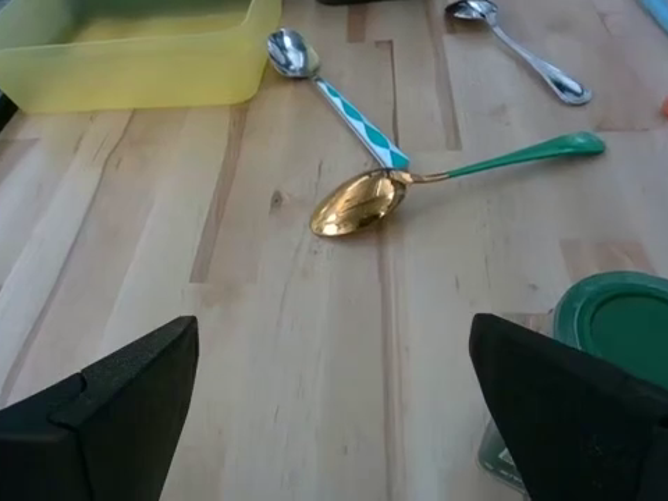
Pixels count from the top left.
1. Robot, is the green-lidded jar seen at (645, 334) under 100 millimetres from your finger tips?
Yes.
